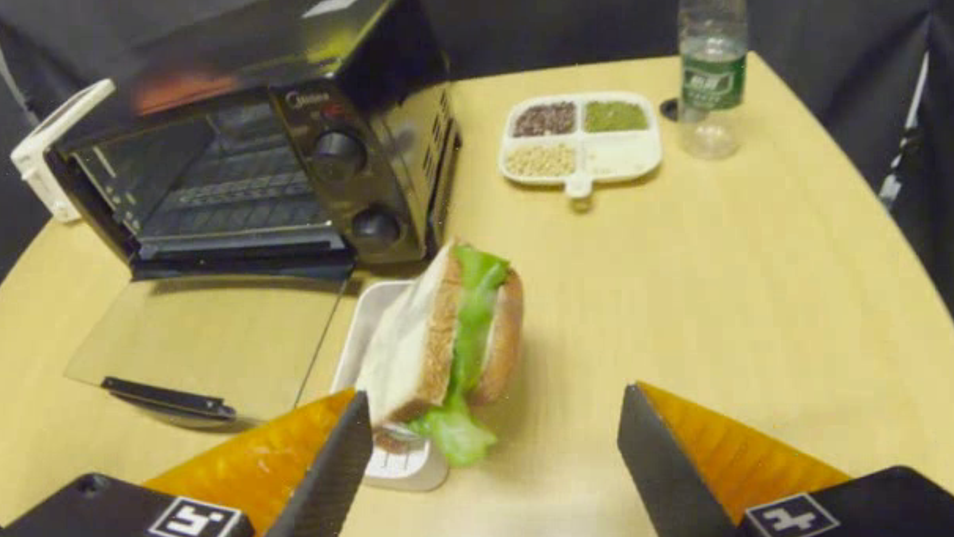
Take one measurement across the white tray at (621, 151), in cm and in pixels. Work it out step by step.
Actual span ~ 16.1 cm
Edge pixels: (499, 146), (660, 146)
Span in pixels = 660 - 499 = 161 px
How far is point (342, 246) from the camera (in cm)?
40.6
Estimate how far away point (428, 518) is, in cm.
24.0
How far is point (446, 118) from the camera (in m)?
0.517
